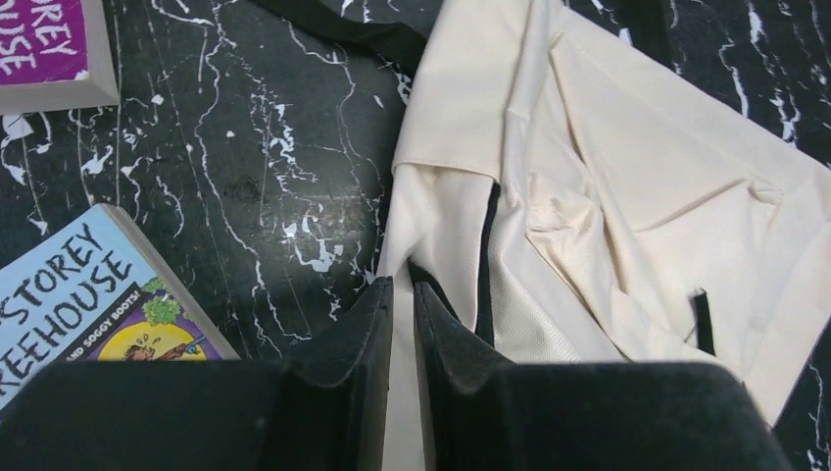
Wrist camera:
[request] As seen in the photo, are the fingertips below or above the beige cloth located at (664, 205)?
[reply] Below
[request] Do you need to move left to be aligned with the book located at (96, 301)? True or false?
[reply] True
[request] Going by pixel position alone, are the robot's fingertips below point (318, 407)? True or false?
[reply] False
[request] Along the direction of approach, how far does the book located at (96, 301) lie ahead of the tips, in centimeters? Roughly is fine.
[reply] ~4 centimeters
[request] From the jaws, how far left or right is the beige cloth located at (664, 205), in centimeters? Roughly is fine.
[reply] 20 centimeters right
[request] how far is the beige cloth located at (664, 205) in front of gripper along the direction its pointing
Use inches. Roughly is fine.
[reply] ~6 inches
